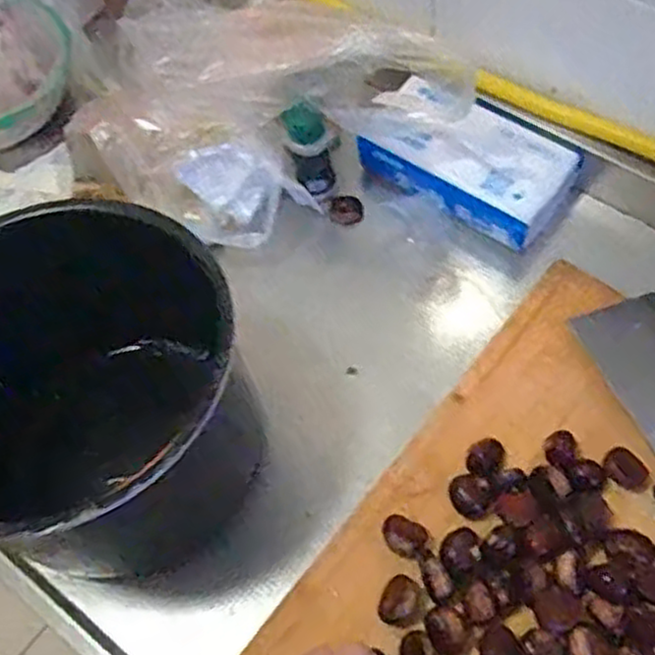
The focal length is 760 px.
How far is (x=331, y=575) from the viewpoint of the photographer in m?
0.506

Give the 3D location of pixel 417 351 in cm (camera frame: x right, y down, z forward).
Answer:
(7.7, 1.9, 62.7)

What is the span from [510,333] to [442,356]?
67mm

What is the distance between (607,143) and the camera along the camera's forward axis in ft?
2.039

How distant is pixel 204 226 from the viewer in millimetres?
641

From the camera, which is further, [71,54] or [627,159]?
[71,54]

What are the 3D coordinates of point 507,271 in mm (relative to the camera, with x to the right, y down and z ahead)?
(161, -50, 658)

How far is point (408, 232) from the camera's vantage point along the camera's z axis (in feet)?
2.186

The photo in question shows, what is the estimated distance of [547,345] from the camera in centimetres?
57.2

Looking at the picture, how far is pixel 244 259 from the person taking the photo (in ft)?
2.111

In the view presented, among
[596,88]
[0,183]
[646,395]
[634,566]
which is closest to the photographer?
[634,566]

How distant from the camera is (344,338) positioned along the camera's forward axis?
626 millimetres

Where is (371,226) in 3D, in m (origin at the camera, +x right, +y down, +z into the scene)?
(0.042, -0.090, 0.672)

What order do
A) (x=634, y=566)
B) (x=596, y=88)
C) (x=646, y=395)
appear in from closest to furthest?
(x=634, y=566), (x=646, y=395), (x=596, y=88)

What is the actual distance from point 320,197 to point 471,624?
0.379 m

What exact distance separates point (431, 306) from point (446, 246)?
5.7 centimetres

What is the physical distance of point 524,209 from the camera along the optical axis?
0.612 m

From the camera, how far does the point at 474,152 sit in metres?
0.635

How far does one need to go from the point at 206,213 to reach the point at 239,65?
13.4cm

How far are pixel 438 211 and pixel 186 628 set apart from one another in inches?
16.52

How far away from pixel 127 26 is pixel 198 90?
75 mm

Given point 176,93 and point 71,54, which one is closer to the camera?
point 176,93
